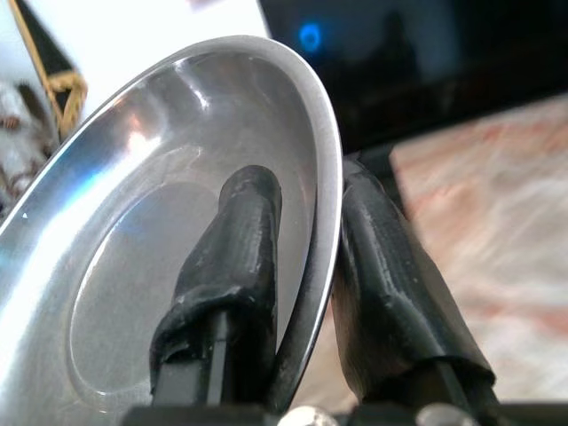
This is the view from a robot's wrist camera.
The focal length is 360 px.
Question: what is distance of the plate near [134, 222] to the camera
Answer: 183 mm

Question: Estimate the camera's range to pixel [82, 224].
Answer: 201 mm

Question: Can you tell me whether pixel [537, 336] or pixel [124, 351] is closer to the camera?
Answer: Pixel [124, 351]

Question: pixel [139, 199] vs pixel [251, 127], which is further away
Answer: Pixel [139, 199]

